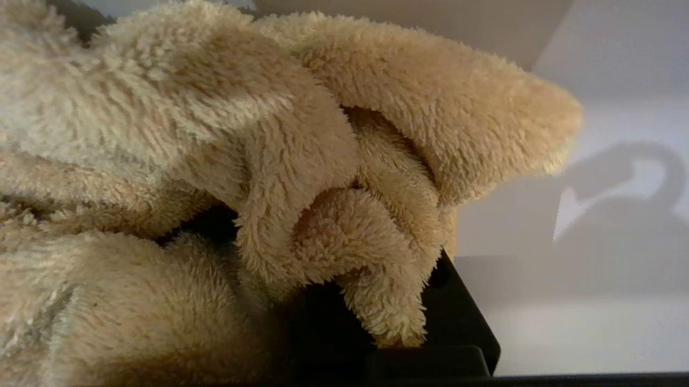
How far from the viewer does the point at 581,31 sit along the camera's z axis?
102 millimetres

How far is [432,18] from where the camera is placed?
0.324ft

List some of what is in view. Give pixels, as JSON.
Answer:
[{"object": "towel", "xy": [269, 162]}]

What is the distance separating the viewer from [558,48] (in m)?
0.103

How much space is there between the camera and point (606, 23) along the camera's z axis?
10.1cm

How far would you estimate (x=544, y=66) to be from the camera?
106mm
